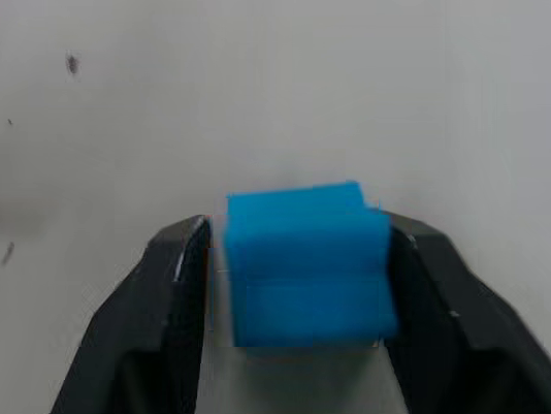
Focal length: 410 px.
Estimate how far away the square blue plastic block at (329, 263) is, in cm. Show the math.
True size ≈ 3.2 cm
Opposite edges: (228, 272), (387, 259)
Apparent size = √((387 - 228)² + (272 - 259)²) = 160 px
Depth = focal length · true size / apparent size = 410 · 3.2 / 160 = 8.2 cm
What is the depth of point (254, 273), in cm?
8.1
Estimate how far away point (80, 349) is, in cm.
6.4
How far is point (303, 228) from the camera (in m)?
0.080
